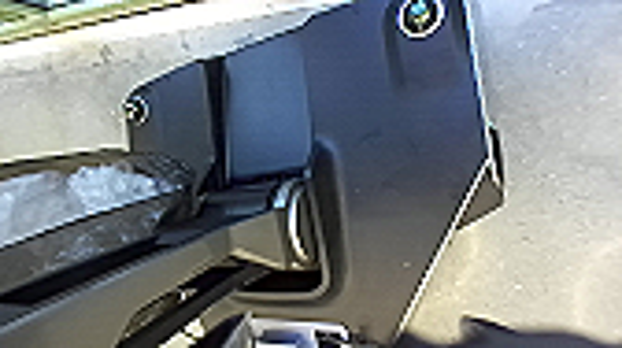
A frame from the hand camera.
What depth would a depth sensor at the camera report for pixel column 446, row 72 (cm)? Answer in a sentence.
In this image, the depth of pixel column 446, row 72 is roughly 43.6cm.

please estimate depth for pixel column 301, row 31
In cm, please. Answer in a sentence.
Pixel column 301, row 31 appears at a camera distance of 50.3cm.

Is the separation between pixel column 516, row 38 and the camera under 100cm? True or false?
true

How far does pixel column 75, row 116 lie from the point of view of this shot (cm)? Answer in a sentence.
Pixel column 75, row 116 lies at roughly 108.9cm from the camera.

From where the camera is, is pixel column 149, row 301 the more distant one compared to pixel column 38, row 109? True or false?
false

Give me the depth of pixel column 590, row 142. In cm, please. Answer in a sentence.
Judging by eye, pixel column 590, row 142 is 59.6cm from the camera.

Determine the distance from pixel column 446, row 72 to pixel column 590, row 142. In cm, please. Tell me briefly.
Straight-line distance, pixel column 446, row 72 to pixel column 590, row 142: 36.9cm.

